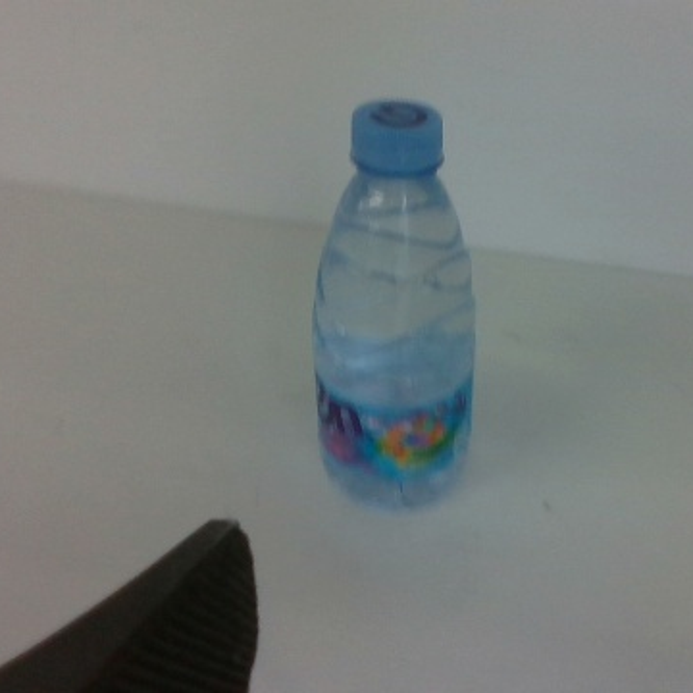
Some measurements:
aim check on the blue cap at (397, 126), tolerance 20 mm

no

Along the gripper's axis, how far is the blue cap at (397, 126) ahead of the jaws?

Around 209 mm to go.

